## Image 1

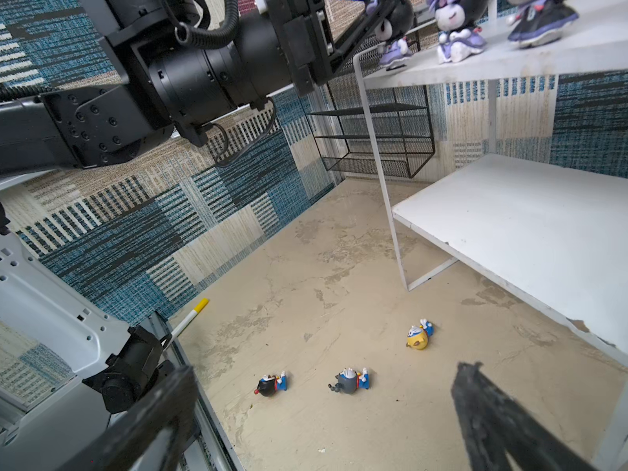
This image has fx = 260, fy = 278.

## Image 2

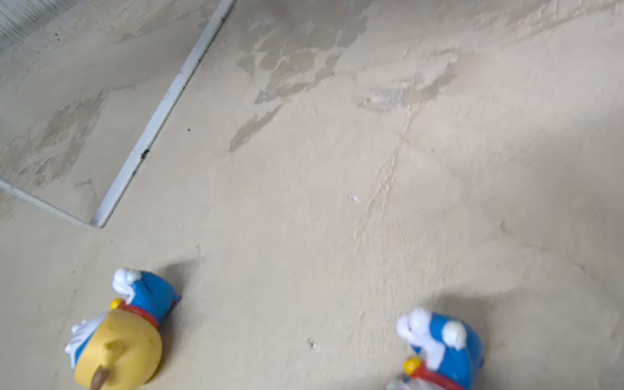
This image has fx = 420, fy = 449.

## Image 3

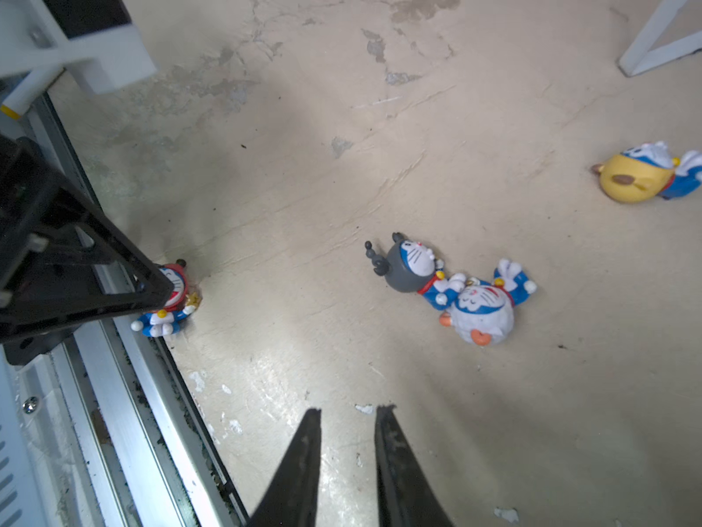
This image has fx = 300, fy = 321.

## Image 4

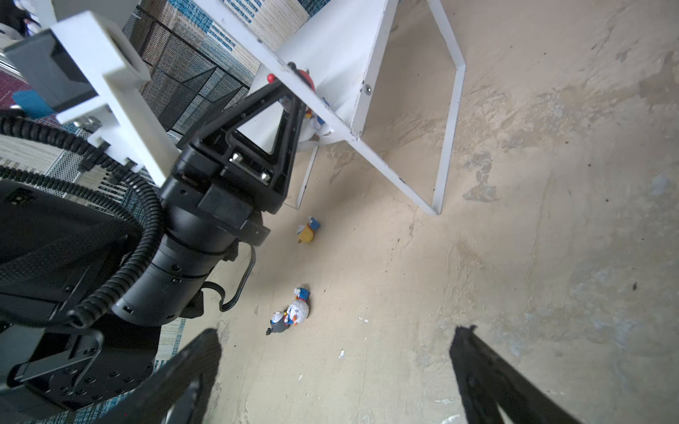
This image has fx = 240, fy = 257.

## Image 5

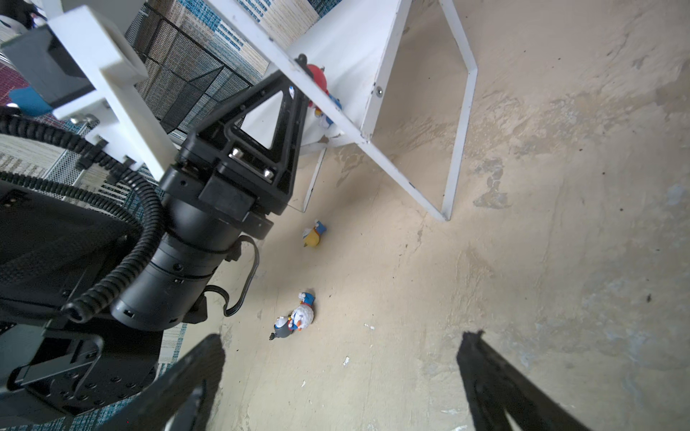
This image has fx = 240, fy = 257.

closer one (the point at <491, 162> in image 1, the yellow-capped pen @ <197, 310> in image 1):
the point at <491, 162> in image 1
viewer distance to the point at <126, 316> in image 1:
69.9 cm
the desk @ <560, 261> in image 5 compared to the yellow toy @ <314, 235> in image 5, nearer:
the desk
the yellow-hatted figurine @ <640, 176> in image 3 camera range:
15.6 cm
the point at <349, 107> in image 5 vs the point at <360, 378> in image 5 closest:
the point at <349, 107> in image 5
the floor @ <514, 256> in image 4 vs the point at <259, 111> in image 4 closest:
the point at <259, 111> in image 4
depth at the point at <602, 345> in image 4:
16.3 cm
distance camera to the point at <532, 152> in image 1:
55.2 cm
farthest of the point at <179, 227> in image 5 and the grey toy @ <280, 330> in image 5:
the grey toy @ <280, 330> in image 5
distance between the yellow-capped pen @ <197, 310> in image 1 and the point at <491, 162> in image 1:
66.9 cm
